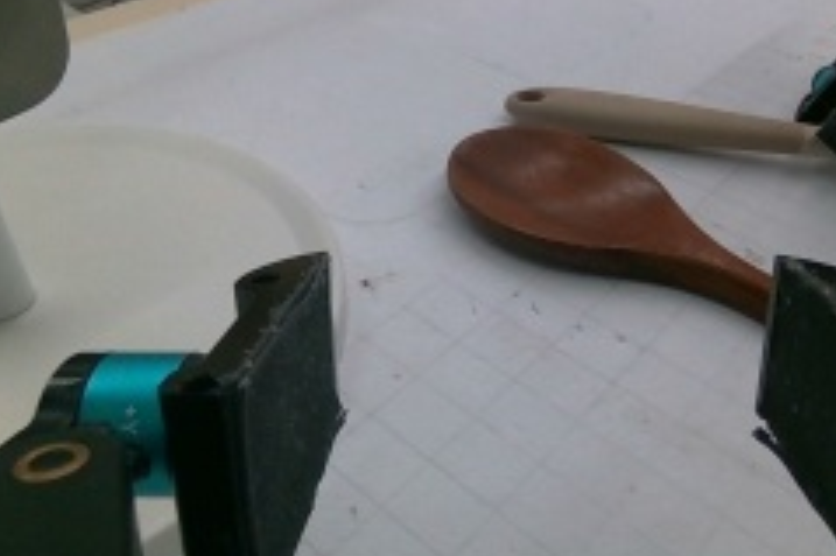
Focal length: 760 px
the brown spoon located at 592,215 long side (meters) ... 0.10
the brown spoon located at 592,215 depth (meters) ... 0.28
